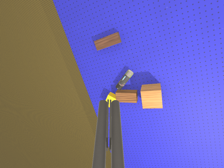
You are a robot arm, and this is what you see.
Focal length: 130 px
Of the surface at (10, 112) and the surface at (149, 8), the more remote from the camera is the surface at (10, 112).
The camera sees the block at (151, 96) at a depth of thirty-five centimetres.
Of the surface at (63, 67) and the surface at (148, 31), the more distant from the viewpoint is the surface at (63, 67).
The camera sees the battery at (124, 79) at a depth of forty centimetres.
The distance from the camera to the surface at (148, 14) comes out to thirty-four centimetres.
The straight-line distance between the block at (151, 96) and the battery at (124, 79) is nine centimetres.
